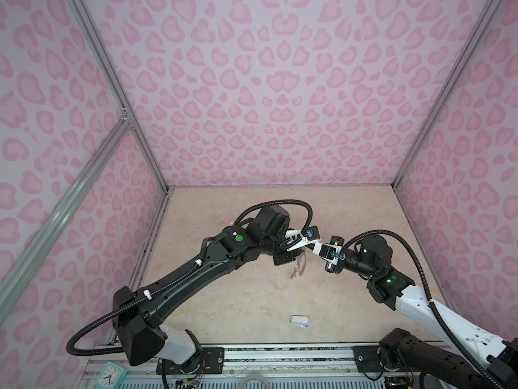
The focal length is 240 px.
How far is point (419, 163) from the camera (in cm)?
108.7
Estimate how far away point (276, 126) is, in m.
1.011
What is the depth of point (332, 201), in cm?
116.6
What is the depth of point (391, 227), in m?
1.070
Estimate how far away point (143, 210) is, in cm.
109.4
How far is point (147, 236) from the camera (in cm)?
110.4
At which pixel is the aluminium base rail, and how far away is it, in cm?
(367, 357), 74.8 cm
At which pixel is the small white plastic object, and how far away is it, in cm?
(297, 320), 81.0 cm
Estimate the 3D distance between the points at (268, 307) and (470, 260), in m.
0.716
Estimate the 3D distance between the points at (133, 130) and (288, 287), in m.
0.873
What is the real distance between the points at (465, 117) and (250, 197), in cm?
88.6
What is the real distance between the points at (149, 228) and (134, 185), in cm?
22.0
